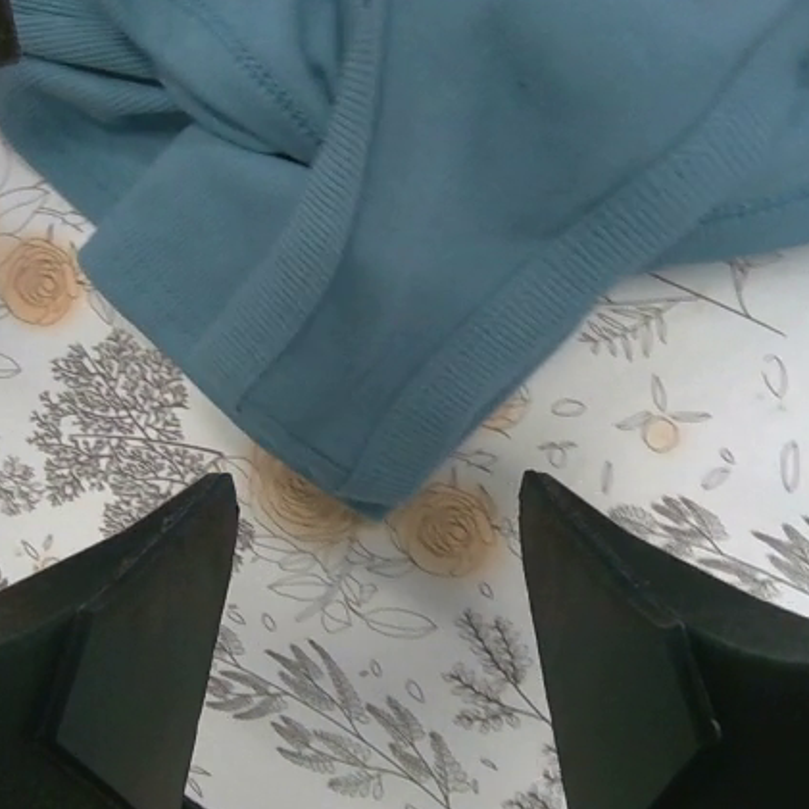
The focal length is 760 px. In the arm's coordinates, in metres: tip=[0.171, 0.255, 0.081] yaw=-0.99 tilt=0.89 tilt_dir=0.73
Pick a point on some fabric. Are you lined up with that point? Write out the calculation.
Fabric: at (367, 156)
Where the gripper would land if lowered vertically: (407, 471)
Error right in the picture ≈ -0.005 m
Error up in the picture ≈ 0.071 m
Picture right, in the arm's axes = (cos(yaw), sin(yaw)) = (cos(-0.99), sin(-0.99)) = (0.549, -0.836)
Picture up, in the arm's axes = (-sin(yaw), cos(yaw)) = (0.836, 0.549)
Move = error right × picture right + error up × picture up = -0.005 × (0.549, -0.836) + 0.071 × (0.836, 0.549) = (0.057, 0.043) m
Target = tip + move = (0.171, 0.255) + (0.057, 0.043) = (0.228, 0.298) m
Length of the move = √(0.057² + 0.043²) = 0.071 m
Lined up (within 0.02 m)? 0.071 ≥ 0.02, so no
